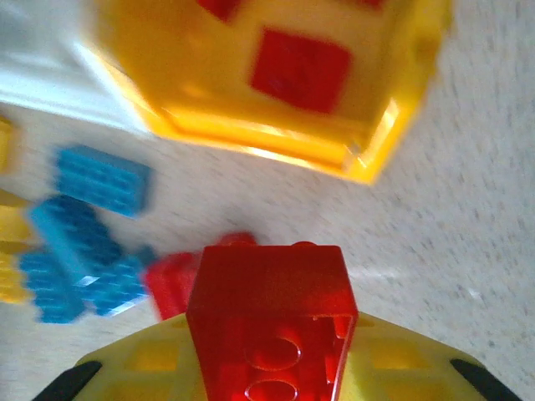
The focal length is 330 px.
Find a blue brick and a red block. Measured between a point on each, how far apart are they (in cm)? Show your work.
Blue brick: at (112, 183), depth ≈ 21.1 cm
Red block: at (272, 312), depth ≈ 6.7 cm
Offset in the image plane ≈ 10.8 cm
Depth offset = 21.1 − 6.7 = 14.4 cm
Total distance = √(offset in the image plane² + depth offset²) = √(10.8² + 14.4²) = 18.0 cm
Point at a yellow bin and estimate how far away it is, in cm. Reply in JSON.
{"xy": [180, 63], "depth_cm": 16.8}
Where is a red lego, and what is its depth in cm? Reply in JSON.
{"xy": [223, 12], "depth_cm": 16.6}
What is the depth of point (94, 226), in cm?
23.8
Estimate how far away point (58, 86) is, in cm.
17.0
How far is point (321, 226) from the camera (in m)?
0.206
